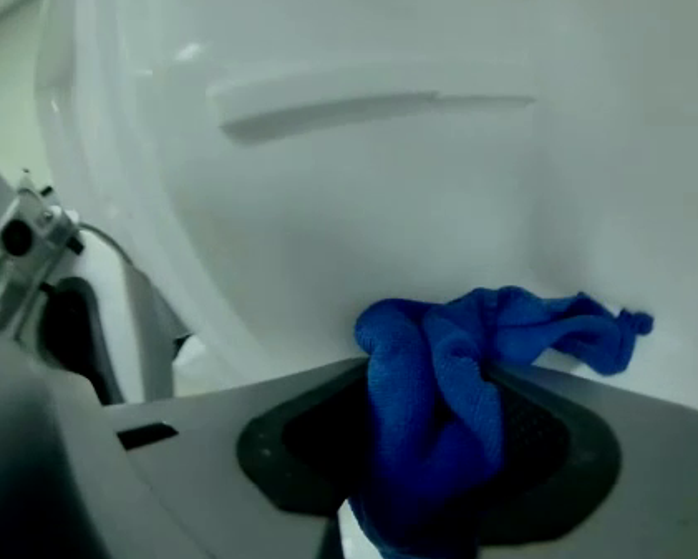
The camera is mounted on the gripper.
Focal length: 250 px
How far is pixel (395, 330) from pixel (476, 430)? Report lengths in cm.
The real-world distance between pixel (395, 330) and pixel (476, 430) is approximately 5 cm.
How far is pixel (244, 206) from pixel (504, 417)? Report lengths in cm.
The real-world distance between pixel (244, 206) and pixel (504, 417) is approximately 12 cm.
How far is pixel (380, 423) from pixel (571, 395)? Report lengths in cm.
The real-world distance between pixel (380, 423) and pixel (571, 395) is approximately 7 cm.
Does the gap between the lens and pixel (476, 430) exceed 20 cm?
no
